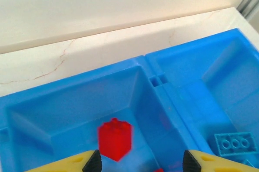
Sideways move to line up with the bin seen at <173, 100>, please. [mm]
33 millimetres to the right
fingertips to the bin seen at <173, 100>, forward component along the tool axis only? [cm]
8.5 centimetres
